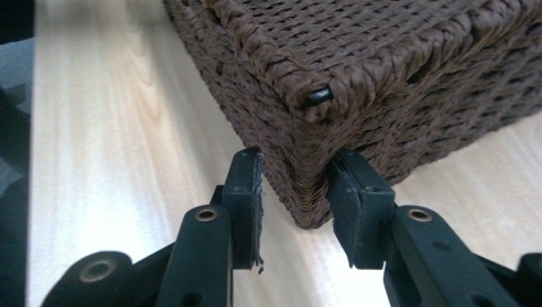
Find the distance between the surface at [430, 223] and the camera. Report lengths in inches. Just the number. 2.6
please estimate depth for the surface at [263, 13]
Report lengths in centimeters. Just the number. 25.7
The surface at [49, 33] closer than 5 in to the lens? nope
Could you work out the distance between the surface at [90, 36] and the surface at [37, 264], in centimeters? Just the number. 21.2
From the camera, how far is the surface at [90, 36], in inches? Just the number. 10.7
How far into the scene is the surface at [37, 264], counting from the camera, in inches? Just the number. 6.7
